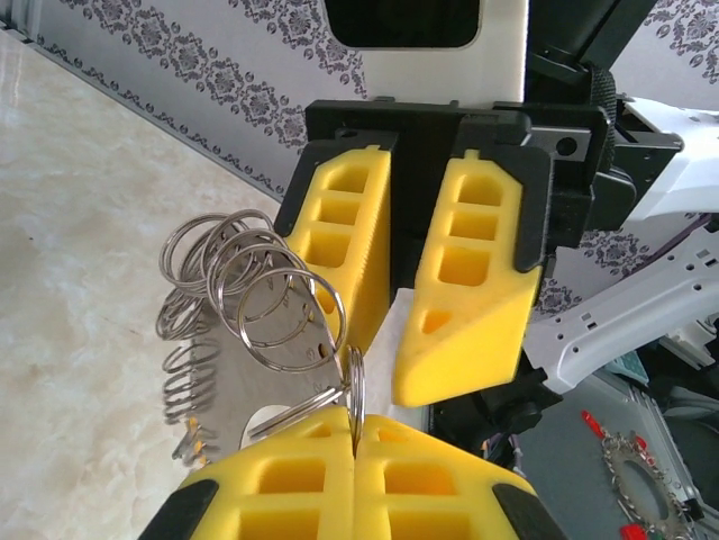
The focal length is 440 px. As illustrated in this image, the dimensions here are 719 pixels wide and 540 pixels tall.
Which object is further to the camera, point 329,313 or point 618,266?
point 618,266

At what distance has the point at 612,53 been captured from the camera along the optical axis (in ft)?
0.635

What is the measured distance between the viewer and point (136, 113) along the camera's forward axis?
2.051 feet

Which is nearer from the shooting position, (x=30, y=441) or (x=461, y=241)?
(x=461, y=241)

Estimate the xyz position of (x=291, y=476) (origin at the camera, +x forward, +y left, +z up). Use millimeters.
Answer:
(73, 10, -34)

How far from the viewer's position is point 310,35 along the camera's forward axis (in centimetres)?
60.3

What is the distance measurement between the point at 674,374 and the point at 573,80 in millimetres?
1314

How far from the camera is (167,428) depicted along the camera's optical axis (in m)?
0.359

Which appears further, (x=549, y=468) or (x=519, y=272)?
(x=549, y=468)

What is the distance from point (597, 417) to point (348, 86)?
0.670 meters

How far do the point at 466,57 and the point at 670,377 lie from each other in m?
1.363

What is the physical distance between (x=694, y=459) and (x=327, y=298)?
1.210 meters

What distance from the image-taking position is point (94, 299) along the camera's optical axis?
0.398m

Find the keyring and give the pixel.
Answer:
(356, 384)

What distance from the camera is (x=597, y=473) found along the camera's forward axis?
63.6 cm

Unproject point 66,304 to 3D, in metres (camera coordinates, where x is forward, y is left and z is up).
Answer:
(0.381, 0.248, -0.027)

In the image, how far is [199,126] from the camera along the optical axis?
703mm

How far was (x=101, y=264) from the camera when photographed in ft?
1.393
